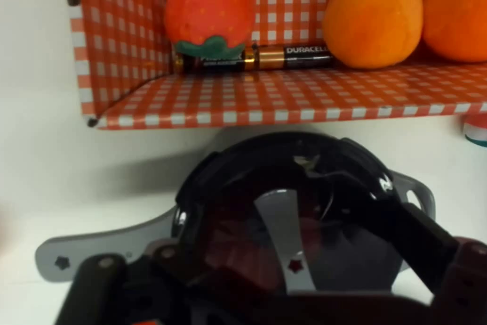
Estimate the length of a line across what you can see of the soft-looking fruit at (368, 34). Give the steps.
Actual size ≈ 5.2 cm
Edges: (323, 34), (420, 34)
Apparent size = 420 - 323 = 97 px
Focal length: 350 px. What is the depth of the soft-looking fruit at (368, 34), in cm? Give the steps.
Distance = focal length × actual size / apparent size = 350 × 5.2 / 97 = 18.8 cm
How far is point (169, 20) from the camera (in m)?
0.178
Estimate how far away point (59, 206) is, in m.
0.242
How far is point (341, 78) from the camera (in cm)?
18.3
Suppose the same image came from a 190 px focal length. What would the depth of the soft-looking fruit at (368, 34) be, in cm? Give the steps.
Distance = focal length × actual size / apparent size = 190 × 5.2 / 97 = 10.2 cm
